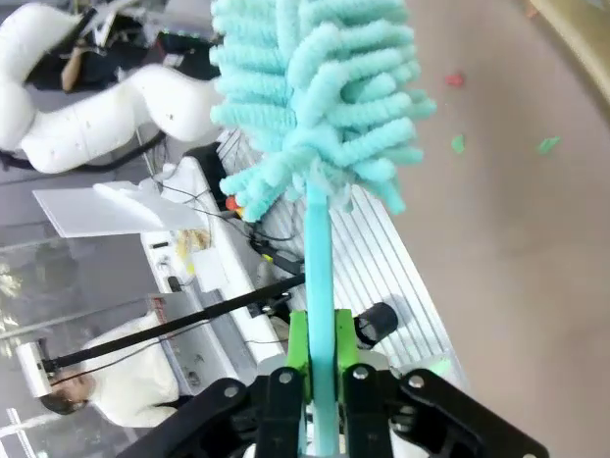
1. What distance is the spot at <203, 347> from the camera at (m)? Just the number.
1.112
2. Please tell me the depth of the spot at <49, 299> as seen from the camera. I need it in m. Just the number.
2.186
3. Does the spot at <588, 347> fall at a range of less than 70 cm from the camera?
Yes.
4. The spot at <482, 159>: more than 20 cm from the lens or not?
Yes.
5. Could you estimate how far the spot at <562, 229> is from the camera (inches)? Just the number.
15.9
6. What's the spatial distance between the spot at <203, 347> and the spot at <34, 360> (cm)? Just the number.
78.7
